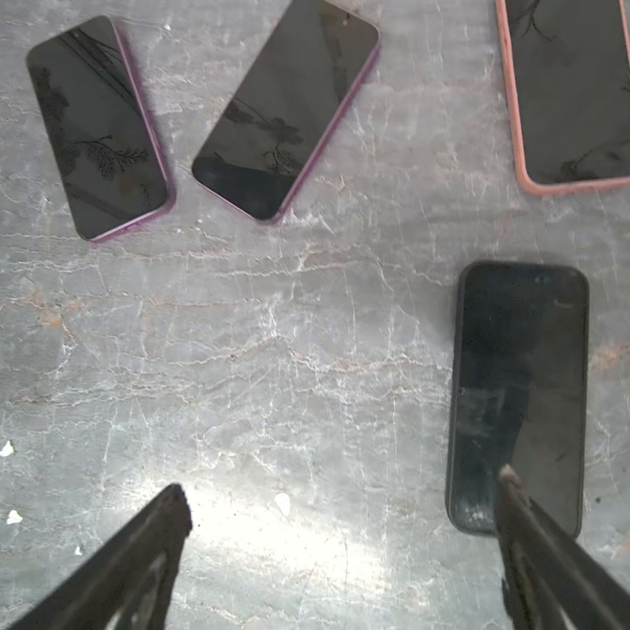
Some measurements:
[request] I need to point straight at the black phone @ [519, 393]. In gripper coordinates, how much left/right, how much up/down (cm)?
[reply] 10.7 to the right and 5.1 down
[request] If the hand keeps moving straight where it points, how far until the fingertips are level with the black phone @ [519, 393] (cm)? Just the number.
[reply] 10.1
